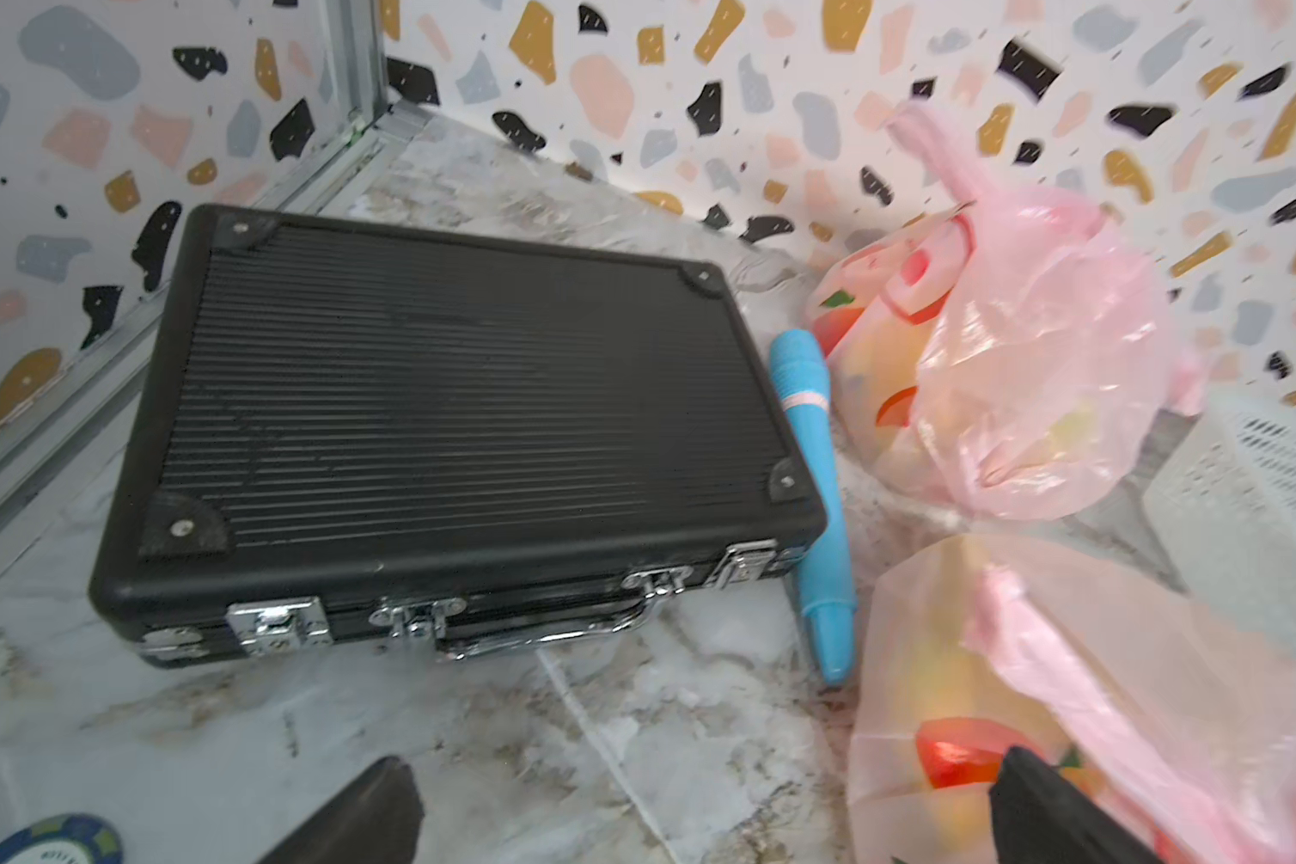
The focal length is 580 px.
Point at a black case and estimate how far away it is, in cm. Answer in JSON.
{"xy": [459, 441], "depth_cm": 25.3}
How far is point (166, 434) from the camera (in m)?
0.214
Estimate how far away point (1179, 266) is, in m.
0.562
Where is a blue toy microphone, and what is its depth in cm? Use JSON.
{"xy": [826, 585], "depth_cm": 31.8}
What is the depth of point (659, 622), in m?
0.302
